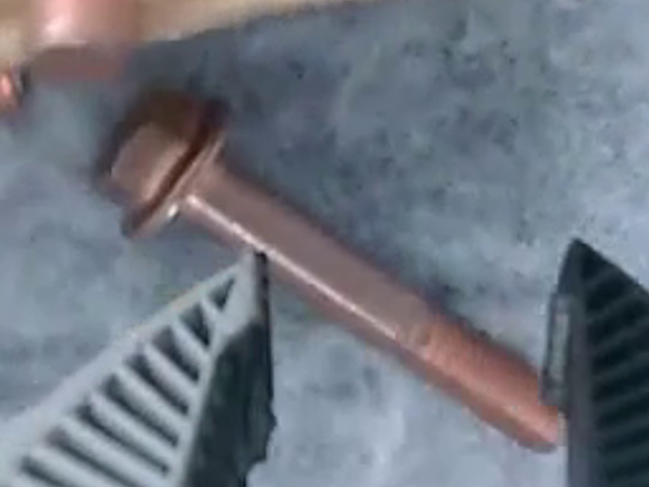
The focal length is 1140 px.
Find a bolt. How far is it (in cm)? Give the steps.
Position in the image: (348, 295)
Edge pixels: (125, 127), (491, 425)
Span in pixels = √((491 - 125)² + (425 - 127)²) = 472 px
True span ≈ 6.5 cm
Depth = focal length · true span / span in pixels = 1140 · 6.5 / 472 = 15.7 cm
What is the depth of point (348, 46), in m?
0.15
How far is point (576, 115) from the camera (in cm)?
16.3
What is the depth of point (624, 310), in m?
0.12
